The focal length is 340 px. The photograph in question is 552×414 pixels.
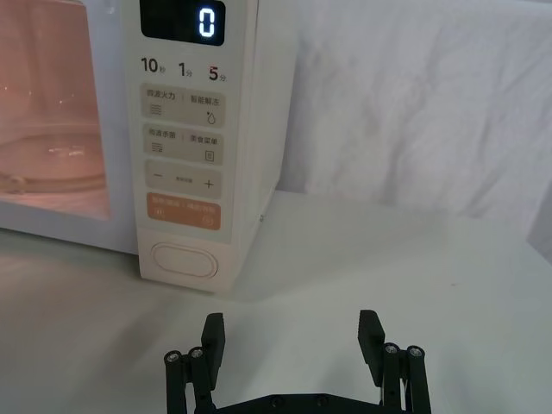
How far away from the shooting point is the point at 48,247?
0.335 metres

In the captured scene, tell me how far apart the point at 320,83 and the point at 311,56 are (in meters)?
0.042

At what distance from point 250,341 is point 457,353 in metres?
0.173

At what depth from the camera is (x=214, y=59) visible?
208 mm

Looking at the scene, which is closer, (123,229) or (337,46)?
(123,229)

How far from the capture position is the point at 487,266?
0.403 metres

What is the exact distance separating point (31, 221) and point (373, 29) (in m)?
0.504

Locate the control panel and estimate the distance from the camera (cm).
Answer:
[185,137], 23.2 cm

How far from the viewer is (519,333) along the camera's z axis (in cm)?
31.0

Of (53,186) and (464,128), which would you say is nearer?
(53,186)

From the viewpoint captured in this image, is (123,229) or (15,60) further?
(15,60)

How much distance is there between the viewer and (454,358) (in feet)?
0.907

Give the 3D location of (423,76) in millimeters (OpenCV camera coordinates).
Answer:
(228, -205, 519)

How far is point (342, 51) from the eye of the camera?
20.31 inches

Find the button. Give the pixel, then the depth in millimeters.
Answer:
[183,260], 279 millimeters

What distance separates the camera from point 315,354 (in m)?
0.264

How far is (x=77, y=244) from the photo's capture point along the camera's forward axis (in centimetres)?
34.4

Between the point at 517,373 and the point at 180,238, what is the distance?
0.953ft

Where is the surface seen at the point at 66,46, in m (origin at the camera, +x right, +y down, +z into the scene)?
(-0.321, -0.251, 0.518)
